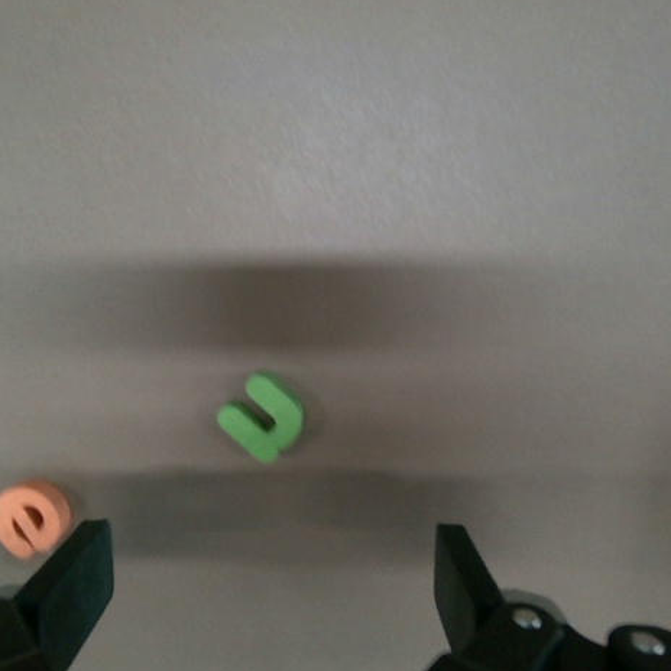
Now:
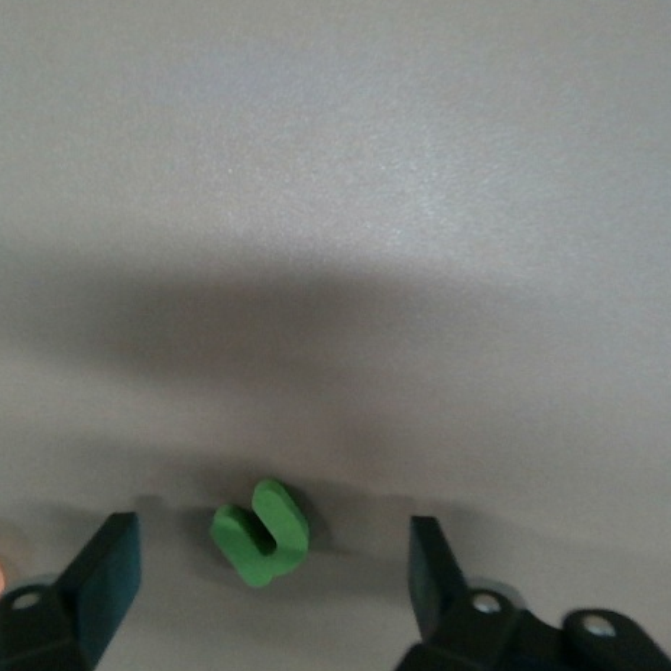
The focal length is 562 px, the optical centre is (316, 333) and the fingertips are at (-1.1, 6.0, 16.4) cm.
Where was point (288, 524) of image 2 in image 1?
[281, 402]
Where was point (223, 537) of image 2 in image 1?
[230, 424]
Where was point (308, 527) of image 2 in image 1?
[301, 404]
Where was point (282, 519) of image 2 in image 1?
[276, 399]
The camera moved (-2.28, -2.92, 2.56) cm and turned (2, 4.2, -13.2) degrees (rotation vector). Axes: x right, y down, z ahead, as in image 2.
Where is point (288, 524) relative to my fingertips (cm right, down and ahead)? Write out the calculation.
In image 1: (281, 402)
Lens distortion: small
With the camera's turn undone = (281, 402) rotated by (-2, -4.2, 13.2) degrees = (222, 408)
Parallax in y = 408 − 524 = -116 px
Pixels from centre = 408 − 333 = 75 px
Depth = (focal length × move down − pixels from centre × move ahead) / parallax = (562 × (-2.92) − 75 × 2.56) / (-116) = (-1641.04 − 192) / (-116) = -1833.04 / (-116) = 15.8 cm
Right of the camera = (x − centre x) × depth / focal length = (288 − 316) × 15.8 / 562 = -0.8 cm
Down from the camera = (y − centre y) × depth / focal length = (524 − 333) × 15.8 / 562 = 5.4 cm
Offset = (right, down, depth) − fingertips = (-0.8, 5.4, 15.8) − (-1.1, 6.0, 16.4) = (0.3, -0.6, -0.6) cm
Between the fingers? yes
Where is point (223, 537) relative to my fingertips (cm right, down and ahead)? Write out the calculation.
In image 1: (230, 424)
Lens distortion: small
With the camera's turn undone = (230, 424) rotated by (-2, -4.2, 13.2) degrees = (166, 418)
Parallax in y = 418 − 537 = -119 px
Pixels from centre = 418 − 333 = 85 px
Depth = (focal length × move down − pixels from centre × move ahead) / parallax = (562 × (-2.92) − 85 × 2.56) / (-119) = (-1641.04 − 217.6) / (-119) = -1858.64 / (-119) = 15.6 cm
Right of the camera = (x − centre x) × depth / focal length = (223 − 316) × 15.6 / 562 = -2.6 cm
Down from the camera = (y − centre y) × depth / focal length = (537 − 333) × 15.6 / 562 = 5.7 cm
Offset = (right, down, depth) − fingertips = (-2.6, 5.7, 15.6) − (-1.1, 6.0, 16.4) = (-1.5, -0.3, -0.8) cm
Between the fingers? yes
